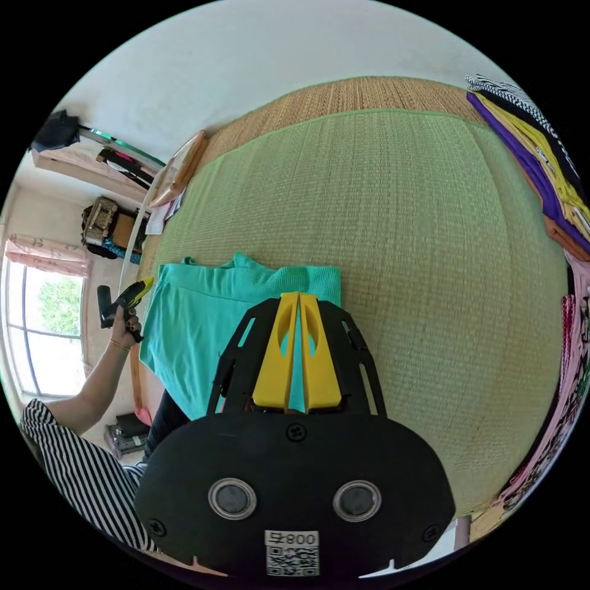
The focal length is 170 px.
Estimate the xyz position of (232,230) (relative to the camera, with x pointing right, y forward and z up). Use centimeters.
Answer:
(-15.9, 37.5, 16.0)

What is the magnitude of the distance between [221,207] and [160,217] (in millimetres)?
586

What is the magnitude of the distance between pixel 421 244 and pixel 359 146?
0.23 meters

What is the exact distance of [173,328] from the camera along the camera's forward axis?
409mm

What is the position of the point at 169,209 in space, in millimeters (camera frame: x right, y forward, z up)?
(-620, 625, 422)

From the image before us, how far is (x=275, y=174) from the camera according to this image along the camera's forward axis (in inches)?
13.18

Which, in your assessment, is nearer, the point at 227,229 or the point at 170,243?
the point at 227,229

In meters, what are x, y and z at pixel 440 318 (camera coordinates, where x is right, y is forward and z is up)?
(0.180, 0.175, -0.026)

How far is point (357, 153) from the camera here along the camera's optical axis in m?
0.25

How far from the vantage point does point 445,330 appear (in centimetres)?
17.0

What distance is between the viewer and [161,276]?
50.2 cm

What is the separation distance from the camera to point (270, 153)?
353 millimetres

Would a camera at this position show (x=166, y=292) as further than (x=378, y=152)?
Yes

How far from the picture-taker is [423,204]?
7.70 inches

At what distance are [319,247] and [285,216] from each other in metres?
0.10

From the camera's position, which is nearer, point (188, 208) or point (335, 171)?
point (335, 171)

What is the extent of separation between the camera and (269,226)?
0.32m

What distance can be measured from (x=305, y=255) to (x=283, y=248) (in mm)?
47

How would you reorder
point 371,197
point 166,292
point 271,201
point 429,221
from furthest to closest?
point 166,292, point 271,201, point 371,197, point 429,221

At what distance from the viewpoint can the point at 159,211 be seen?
69.4 cm

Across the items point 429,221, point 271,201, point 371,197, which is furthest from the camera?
point 271,201

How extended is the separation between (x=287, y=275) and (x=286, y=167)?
0.26 m

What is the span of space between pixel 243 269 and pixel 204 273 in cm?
15.3
